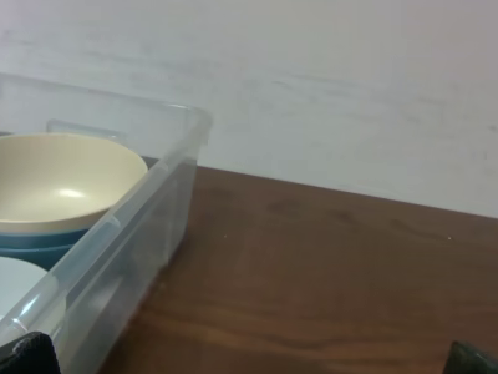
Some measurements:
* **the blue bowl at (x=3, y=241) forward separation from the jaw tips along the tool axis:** 16 centimetres
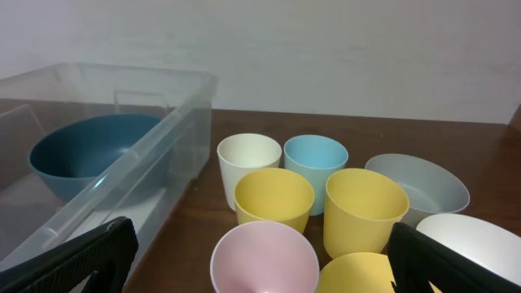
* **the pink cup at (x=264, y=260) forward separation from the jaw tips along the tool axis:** 10 centimetres
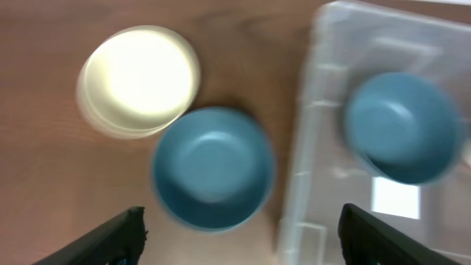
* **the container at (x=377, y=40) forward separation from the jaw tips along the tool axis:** 29 centimetres
